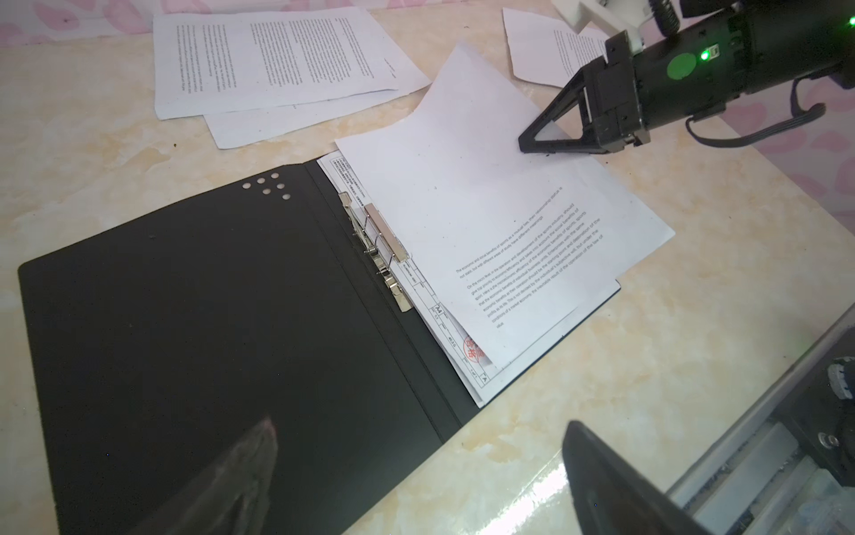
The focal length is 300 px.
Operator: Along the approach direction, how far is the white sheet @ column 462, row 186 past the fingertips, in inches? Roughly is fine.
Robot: 12
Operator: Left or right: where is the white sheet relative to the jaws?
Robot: right
